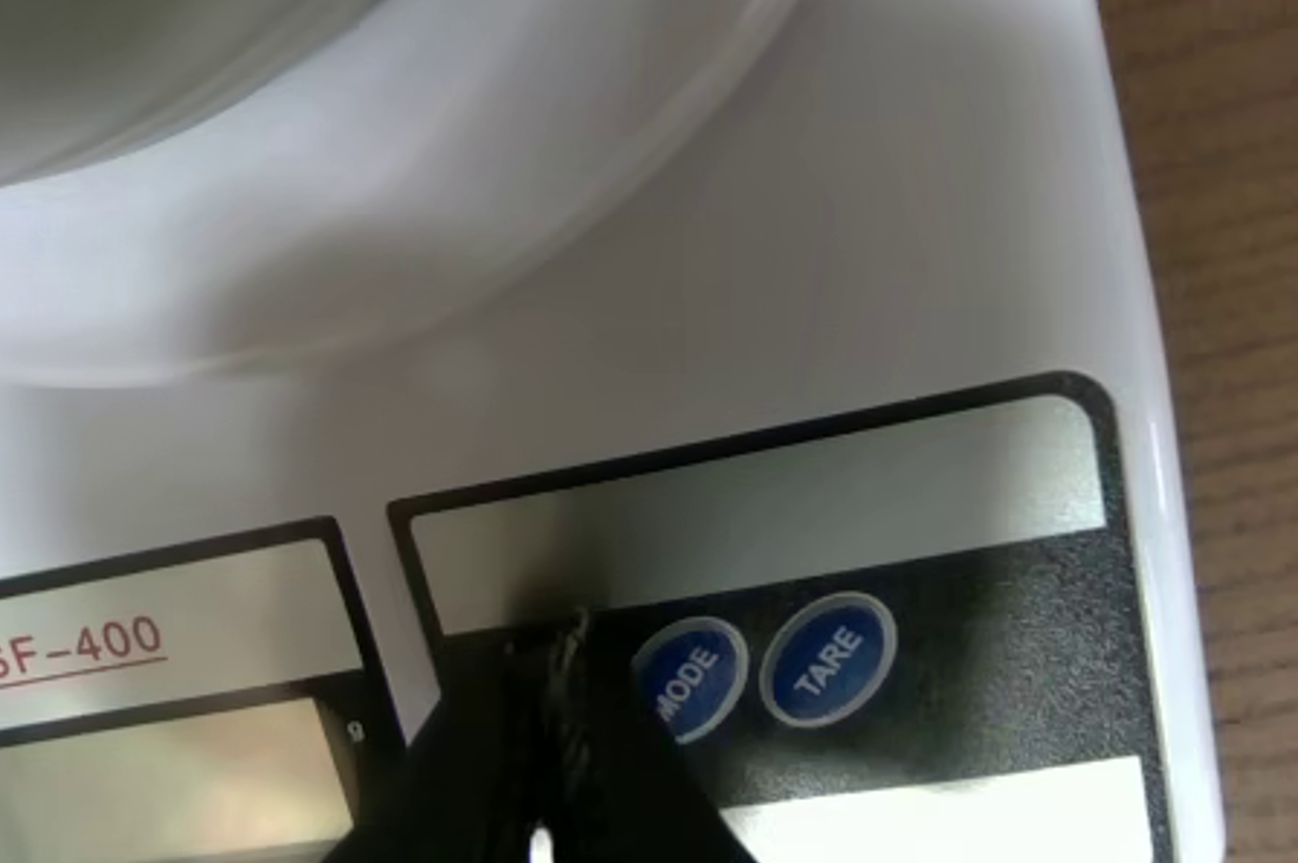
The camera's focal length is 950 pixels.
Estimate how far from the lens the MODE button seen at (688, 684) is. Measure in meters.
0.094 m
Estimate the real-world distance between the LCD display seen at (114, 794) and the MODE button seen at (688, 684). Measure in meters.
0.066 m
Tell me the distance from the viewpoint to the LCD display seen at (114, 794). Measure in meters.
0.105 m
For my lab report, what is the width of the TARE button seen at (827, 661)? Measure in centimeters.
1.5 cm
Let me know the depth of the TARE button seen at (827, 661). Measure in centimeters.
9.1 cm
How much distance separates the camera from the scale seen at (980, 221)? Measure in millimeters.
82 mm
